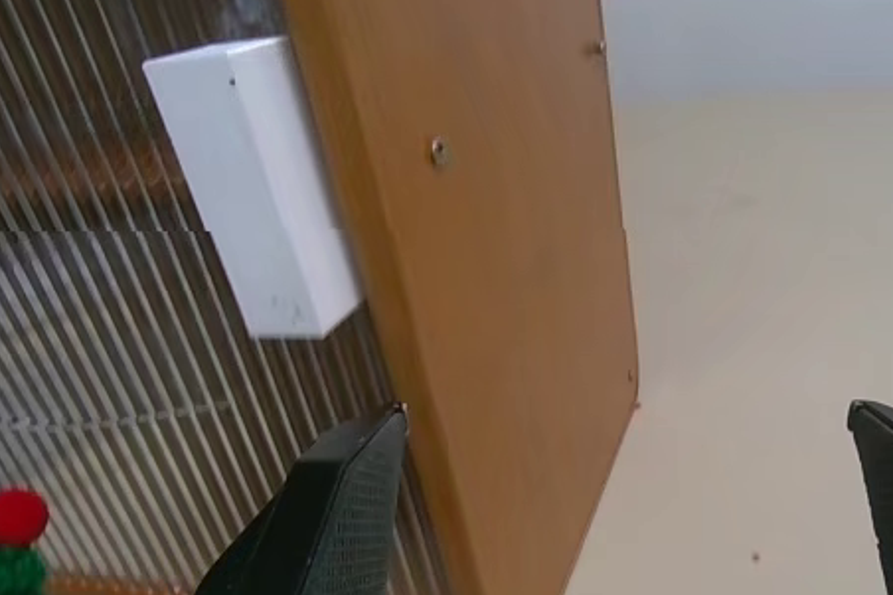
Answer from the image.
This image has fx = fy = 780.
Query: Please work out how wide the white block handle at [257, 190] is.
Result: ~2.5 cm
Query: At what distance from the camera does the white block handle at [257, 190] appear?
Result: ~13.7 cm
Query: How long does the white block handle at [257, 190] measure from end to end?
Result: ~5.3 cm
